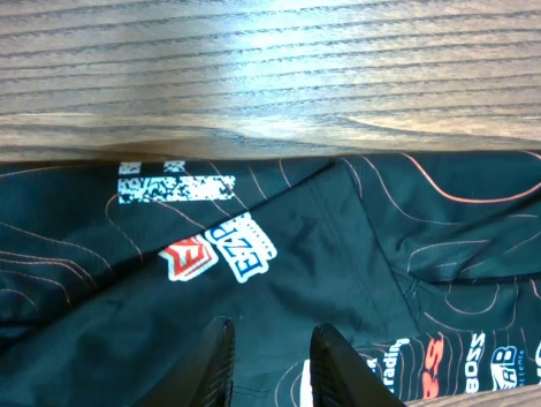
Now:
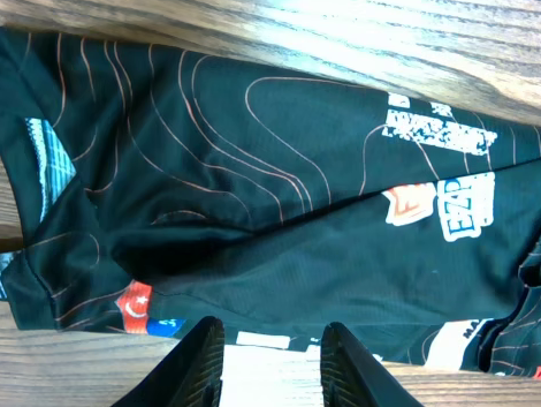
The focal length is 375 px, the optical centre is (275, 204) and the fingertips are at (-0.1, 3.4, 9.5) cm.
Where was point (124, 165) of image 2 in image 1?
out of view
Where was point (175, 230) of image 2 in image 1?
out of view
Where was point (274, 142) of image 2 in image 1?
[21, 235]
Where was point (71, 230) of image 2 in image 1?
out of view
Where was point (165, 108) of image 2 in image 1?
out of view
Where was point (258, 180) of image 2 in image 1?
[27, 271]
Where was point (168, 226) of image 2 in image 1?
out of view
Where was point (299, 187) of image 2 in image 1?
[75, 267]
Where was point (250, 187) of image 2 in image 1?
[23, 280]
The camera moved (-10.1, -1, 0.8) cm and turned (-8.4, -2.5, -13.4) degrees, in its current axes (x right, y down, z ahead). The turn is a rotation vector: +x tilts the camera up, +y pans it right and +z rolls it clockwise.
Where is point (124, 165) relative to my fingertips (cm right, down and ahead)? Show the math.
Same point in image 1: out of view, so can't triangulate
Depth by eye ~ 15.5 cm
Right of the camera = (x - centre x) * depth / focal length = (124 - 275) * 15.5 / 375 = -6.2 cm
Down from the camera = (y - centre y) * depth / focal length = (165 - 204) * 15.5 / 375 = -1.6 cm
Offset = (right, down, depth) - fingertips = (-6.2, -1.6, 15.5) - (-0.1, 3.4, 9.5) = (-6.1, -5.0, 6.0) cm
Is that point where the fingertips would close? no
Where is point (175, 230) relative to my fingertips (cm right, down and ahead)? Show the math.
Same point in image 1: out of view, so can't triangulate
Depth by eye ~ 17.1 cm
Right of the camera = (x - centre x) * depth / focal length = (175 - 275) * 17.1 / 375 = -4.6 cm
Down from the camera = (y - centre y) * depth / focal length = (230 - 204) * 17.1 / 375 = 1.2 cm
Offset = (right, down, depth) - fingertips = (-4.6, 1.2, 17.1) - (-0.1, 3.4, 9.5) = (-4.5, -2.2, 7.6) cm
Is that point where the fingertips would close? no
